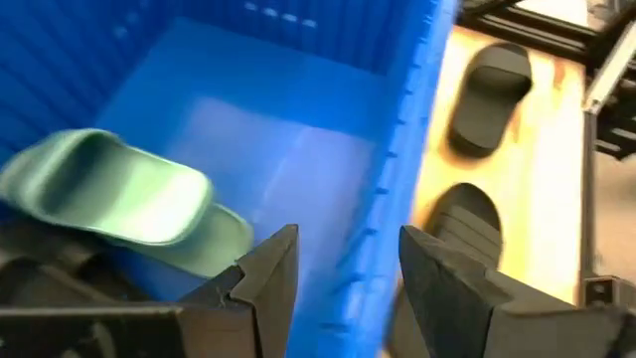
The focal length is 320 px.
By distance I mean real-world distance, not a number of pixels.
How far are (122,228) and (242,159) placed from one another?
0.181m

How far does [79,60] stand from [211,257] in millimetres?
297

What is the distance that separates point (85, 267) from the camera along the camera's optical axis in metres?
0.331

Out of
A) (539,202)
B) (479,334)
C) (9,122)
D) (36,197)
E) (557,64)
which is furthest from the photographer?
(557,64)

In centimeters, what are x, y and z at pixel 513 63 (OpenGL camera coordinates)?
(28.8, 17.8, -47.7)

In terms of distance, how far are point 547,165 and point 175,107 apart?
56.0 centimetres

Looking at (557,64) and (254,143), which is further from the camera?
(557,64)

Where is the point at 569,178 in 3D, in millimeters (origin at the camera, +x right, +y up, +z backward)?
(369, 5, -471)

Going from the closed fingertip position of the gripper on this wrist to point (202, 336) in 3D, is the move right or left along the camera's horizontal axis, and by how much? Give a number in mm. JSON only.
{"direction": "left", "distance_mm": 24}

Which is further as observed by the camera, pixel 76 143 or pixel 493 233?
pixel 493 233

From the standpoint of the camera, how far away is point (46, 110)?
37.2cm

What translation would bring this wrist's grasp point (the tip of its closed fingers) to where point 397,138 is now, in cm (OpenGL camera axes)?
(4.9, 5.3, -14.1)

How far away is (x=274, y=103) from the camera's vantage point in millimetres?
483

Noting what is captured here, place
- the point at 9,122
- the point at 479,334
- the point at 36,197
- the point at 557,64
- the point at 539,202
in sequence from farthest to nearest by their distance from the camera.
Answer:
the point at 557,64, the point at 539,202, the point at 9,122, the point at 36,197, the point at 479,334

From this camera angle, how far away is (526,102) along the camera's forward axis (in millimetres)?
526

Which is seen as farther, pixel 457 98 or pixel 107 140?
pixel 457 98

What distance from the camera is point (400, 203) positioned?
0.223 metres

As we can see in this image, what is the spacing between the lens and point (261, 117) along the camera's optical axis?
472 millimetres

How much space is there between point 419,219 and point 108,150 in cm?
37.5

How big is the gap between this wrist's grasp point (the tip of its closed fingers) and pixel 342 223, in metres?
0.309

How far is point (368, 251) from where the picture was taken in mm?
214

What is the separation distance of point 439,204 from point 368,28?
26.2 cm

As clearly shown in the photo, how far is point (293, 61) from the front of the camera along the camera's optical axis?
1.701ft

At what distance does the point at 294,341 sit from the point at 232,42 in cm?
45.9

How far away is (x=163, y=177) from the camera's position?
1.047 ft

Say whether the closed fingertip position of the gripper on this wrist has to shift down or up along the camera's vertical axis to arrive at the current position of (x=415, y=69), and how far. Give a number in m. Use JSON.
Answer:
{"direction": "up", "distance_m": 0.118}

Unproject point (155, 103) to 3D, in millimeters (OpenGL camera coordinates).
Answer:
(-245, 116, -472)
